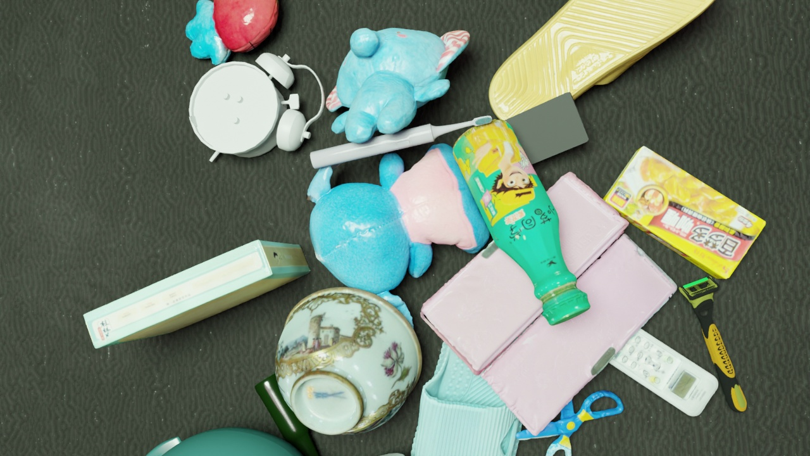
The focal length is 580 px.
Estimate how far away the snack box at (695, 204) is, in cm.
63.3
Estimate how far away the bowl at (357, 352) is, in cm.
59.8
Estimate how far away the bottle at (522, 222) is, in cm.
57.9
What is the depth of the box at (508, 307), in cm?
60.8
